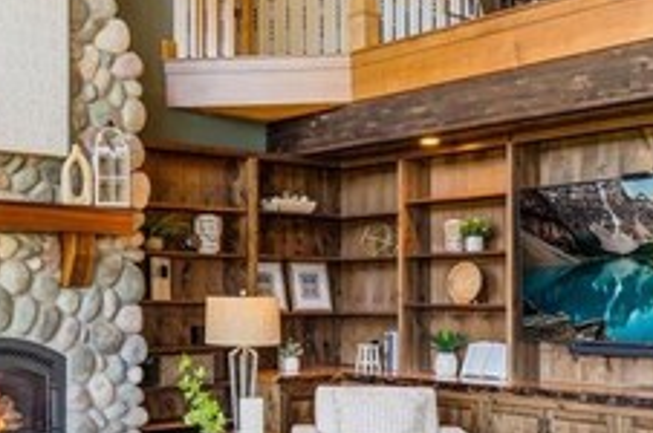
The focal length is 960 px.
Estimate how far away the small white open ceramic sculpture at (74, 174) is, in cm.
544.5
